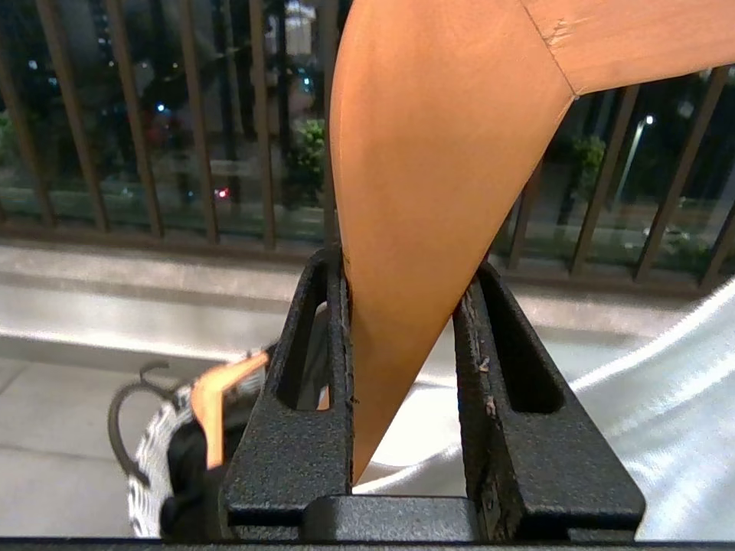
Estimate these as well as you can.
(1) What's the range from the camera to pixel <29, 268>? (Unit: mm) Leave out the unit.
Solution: 1052
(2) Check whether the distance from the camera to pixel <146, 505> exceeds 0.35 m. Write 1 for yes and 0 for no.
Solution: 1
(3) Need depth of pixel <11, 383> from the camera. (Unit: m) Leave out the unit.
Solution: 1.136
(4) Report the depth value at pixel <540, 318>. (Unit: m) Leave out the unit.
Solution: 0.967
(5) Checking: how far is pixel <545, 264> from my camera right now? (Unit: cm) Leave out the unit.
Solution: 102.9
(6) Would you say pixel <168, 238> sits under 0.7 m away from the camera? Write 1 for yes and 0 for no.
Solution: 0
